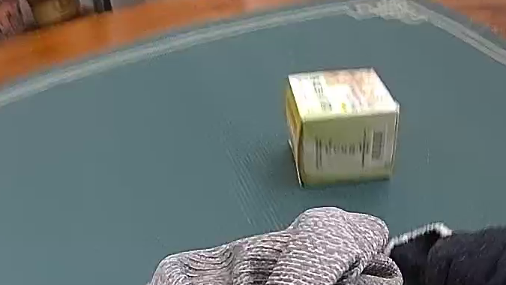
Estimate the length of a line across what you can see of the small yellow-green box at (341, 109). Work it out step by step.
Physical span ~ 6.3 cm
Edge pixels: (338, 69), (349, 183)
Span in pixels = sqrt((349 - 338)**2 + (183 - 69)**2) = 115 px
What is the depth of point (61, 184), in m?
0.270
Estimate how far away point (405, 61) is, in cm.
35.5
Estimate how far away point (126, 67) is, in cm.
38.9
